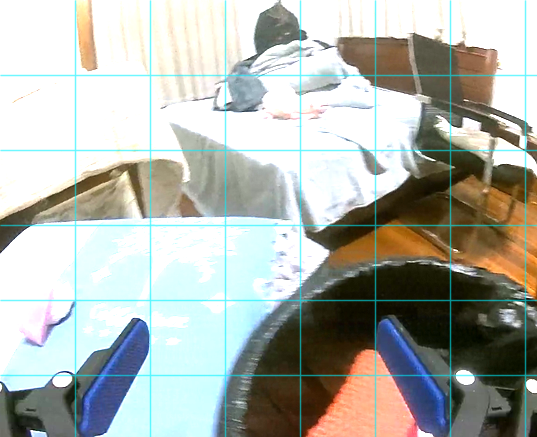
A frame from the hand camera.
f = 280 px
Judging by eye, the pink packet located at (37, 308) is 237 millimetres from the camera.
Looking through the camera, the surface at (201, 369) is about 226 millimetres away.
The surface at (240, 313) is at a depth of 283 millimetres.
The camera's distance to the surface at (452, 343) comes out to 271 millimetres.
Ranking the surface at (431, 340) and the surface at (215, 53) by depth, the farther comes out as the surface at (215, 53).
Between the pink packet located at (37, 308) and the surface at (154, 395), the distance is 181 millimetres.
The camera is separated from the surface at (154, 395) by 200 millimetres.
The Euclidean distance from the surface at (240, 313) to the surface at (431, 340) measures 246 millimetres.
